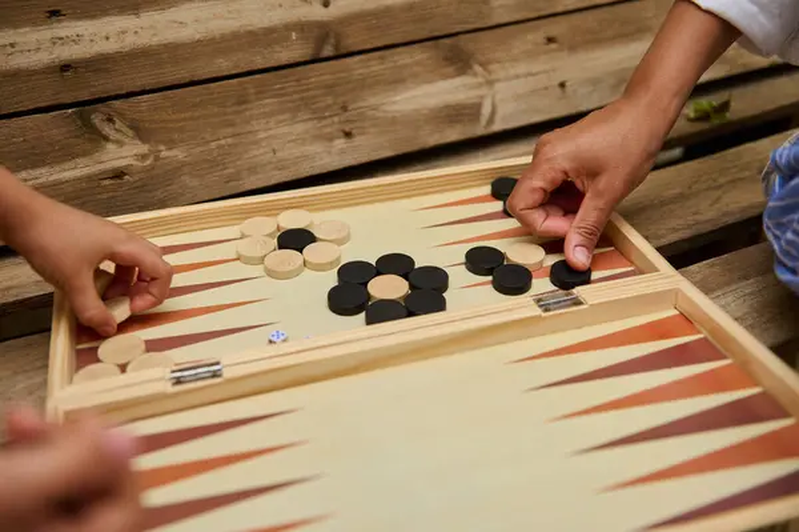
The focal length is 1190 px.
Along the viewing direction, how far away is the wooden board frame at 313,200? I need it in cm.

75.5cm

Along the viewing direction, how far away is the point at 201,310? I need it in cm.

67.6cm

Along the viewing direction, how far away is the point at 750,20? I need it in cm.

70.1cm

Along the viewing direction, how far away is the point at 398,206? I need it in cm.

76.5cm

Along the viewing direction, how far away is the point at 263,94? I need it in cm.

81.6cm

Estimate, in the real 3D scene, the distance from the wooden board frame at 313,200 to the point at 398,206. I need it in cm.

5.5cm

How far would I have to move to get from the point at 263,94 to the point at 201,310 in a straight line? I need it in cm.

20.0cm

